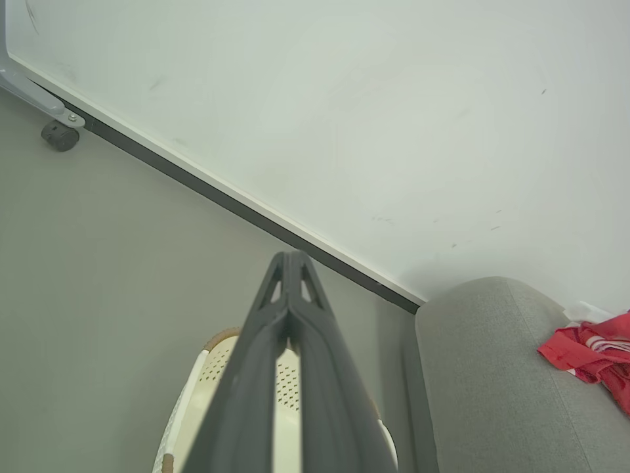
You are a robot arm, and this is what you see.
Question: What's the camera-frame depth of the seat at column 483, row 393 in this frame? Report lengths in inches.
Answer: 21.4 inches

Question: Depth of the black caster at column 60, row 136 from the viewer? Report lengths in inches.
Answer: 21.7 inches

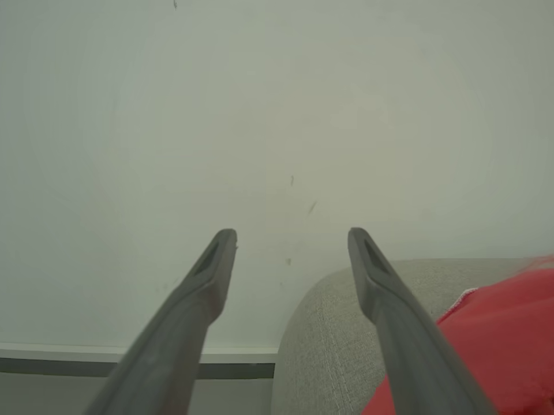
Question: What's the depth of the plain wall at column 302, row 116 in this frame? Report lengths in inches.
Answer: 14.9 inches

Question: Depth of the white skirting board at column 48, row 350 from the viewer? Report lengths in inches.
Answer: 19.3 inches

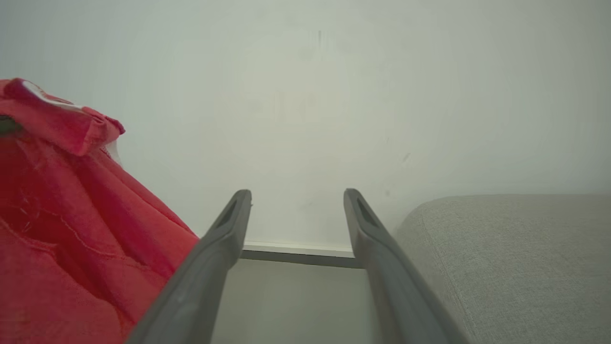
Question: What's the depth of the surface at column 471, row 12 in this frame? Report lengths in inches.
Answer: 14.4 inches

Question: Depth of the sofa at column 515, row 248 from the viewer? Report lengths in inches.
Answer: 9.9 inches

